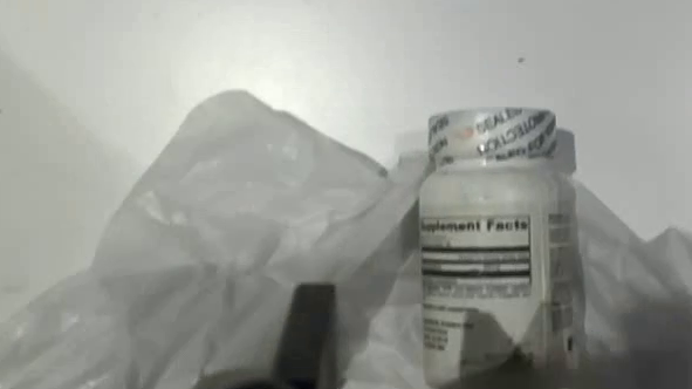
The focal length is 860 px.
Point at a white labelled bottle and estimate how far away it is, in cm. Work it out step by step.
Position in the image: (492, 261)
Endpoints: (493, 108), (504, 366)
Size in the image = √((504 − 493)² + (366 − 108)²) = 258 px
Real size ≈ 7.5 cm
Depth = focal length × real size ÷ size in the image = 860 × 7.5 ÷ 258 = 25.0 cm
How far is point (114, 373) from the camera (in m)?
0.224
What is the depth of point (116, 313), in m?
0.231
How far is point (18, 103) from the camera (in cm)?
30.9
